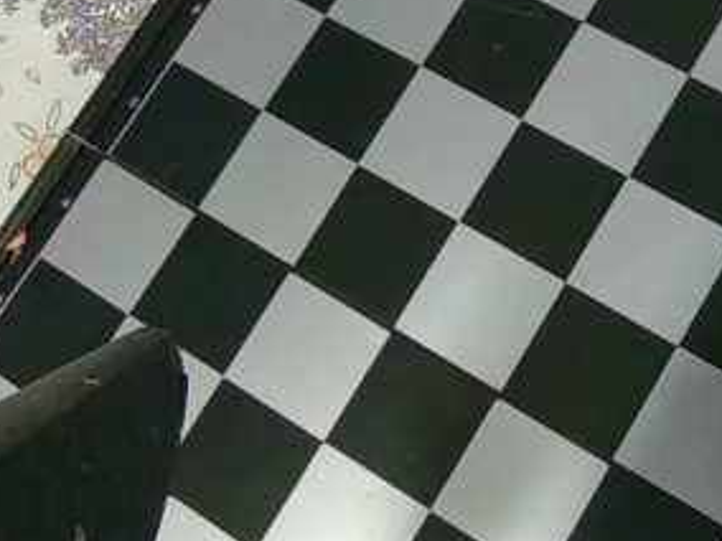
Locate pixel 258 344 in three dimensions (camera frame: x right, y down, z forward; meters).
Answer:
(-0.028, 0.021, 0.324)

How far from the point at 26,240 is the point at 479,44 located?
15.0cm

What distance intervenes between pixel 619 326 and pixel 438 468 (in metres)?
0.063

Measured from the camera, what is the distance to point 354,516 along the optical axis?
0.307 meters

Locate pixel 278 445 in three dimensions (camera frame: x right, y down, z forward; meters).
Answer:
(-0.022, 0.049, 0.316)

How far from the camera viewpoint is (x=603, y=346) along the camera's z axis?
0.299 metres

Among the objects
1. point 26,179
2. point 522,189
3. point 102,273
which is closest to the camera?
point 522,189

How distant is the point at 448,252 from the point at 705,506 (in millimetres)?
99

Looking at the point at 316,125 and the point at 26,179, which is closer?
the point at 316,125

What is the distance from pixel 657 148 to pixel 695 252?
0.106ft

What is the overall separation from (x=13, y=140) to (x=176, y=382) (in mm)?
254

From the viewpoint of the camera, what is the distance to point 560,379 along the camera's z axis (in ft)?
0.986

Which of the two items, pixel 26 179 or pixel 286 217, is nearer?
pixel 286 217

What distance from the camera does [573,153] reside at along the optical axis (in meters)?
0.313

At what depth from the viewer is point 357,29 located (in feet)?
1.107

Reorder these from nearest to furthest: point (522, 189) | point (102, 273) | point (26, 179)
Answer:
point (522, 189)
point (102, 273)
point (26, 179)

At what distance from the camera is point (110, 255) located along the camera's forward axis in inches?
13.42

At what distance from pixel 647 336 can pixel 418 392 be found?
6.5 centimetres

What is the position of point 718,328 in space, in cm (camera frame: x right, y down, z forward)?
(9.8, 1.6, 29.3)

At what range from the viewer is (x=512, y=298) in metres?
0.308

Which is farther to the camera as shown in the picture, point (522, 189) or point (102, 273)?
point (102, 273)

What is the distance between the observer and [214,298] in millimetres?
330

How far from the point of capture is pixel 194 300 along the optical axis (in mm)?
331
